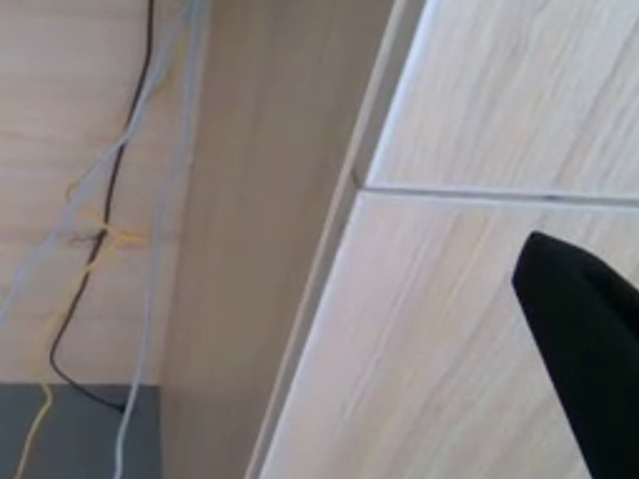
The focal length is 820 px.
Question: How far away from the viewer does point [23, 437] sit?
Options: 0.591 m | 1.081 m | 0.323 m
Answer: 1.081 m

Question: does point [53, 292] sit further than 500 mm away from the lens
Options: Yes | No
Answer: Yes

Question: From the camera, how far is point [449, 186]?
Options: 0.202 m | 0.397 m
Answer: 0.397 m

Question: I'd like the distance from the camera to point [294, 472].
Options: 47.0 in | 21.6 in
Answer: 21.6 in

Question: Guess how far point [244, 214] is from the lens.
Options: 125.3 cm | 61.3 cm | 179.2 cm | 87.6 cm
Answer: 61.3 cm

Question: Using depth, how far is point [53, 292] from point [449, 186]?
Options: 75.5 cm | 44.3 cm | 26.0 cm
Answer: 75.5 cm

